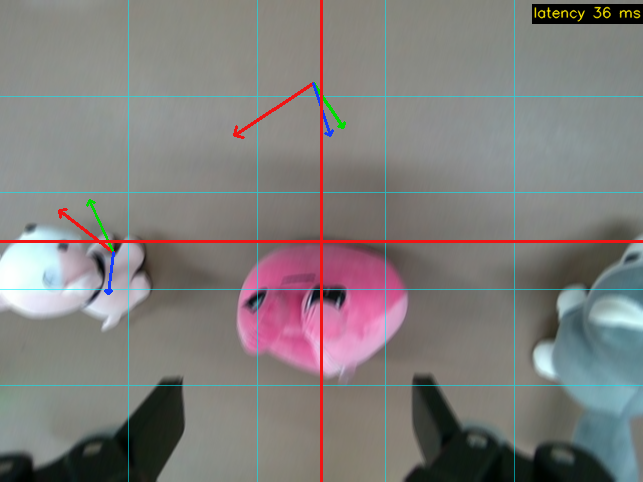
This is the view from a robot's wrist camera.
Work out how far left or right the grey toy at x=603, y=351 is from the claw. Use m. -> 0.247 metres right
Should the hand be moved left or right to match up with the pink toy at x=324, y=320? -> Right
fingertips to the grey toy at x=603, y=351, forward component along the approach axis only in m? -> 0.153 metres
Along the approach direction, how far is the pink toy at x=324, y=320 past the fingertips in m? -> 0.151 metres
